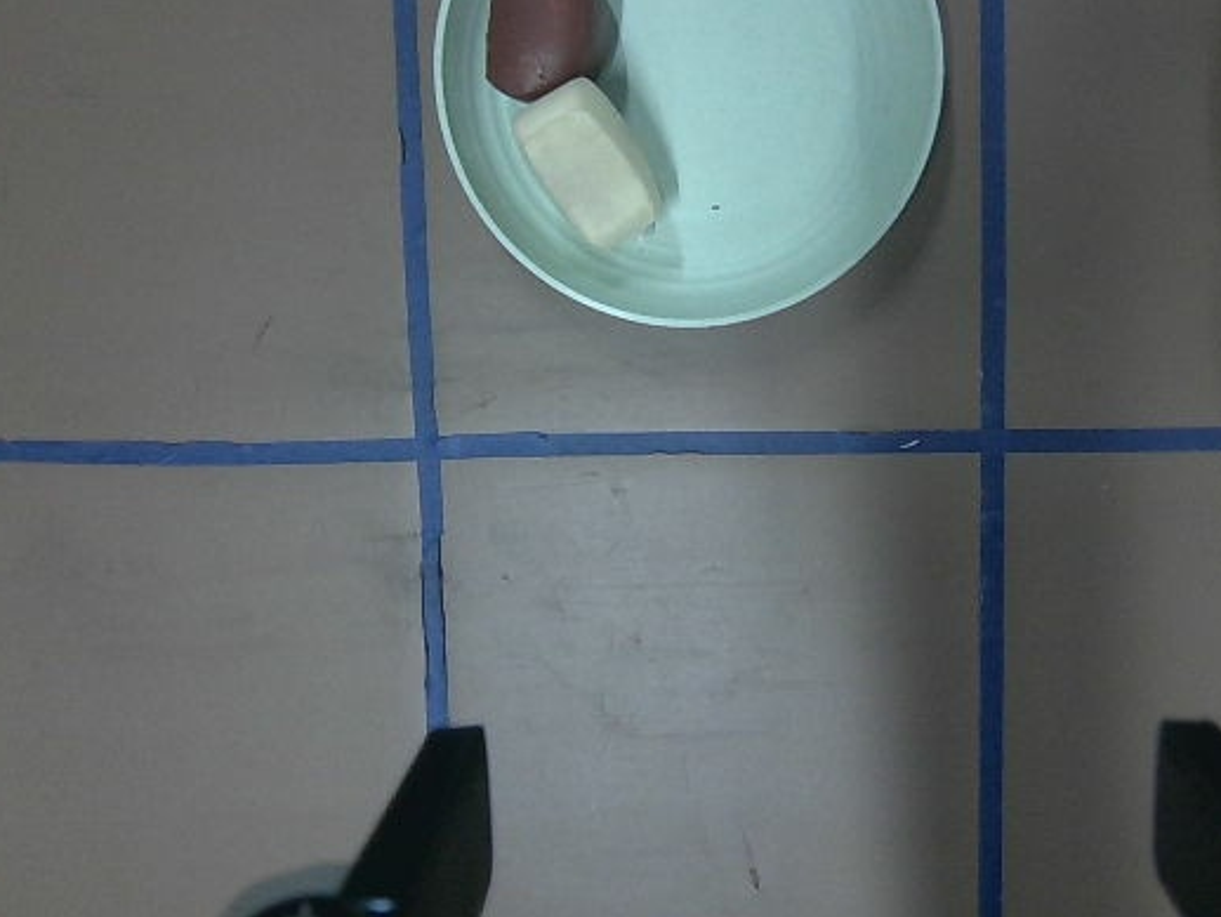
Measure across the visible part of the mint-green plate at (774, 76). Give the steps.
Actual size ~ 19.9 cm
Edge pixels: (434, 67), (941, 67)
Size in pixels = 941 - 434 = 507 px
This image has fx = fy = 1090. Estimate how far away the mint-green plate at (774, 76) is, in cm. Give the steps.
Distance = focal length * actual size / size in pixels = 1090 * 19.9 / 507 = 42.8 cm
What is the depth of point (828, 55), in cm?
44.4
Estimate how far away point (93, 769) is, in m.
0.49
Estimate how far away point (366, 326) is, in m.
0.47
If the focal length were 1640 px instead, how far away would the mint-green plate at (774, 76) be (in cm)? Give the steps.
Distance = focal length * actual size / size in pixels = 1640 * 19.9 / 507 = 64.4 cm
